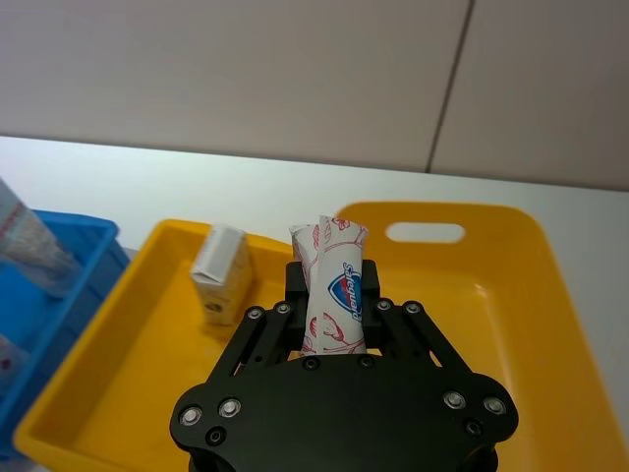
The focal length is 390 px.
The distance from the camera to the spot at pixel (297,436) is 9.8 centimetres.
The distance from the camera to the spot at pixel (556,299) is 33.9 centimetres.
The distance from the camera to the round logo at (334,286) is 16.1 centimetres.
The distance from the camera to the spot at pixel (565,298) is 32.8 centimetres.
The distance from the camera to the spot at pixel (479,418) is 10.2 centimetres.
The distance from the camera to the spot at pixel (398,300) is 44.6 centimetres.
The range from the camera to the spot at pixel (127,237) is 50.8 centimetres.
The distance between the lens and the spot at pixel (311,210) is 53.2 centimetres.
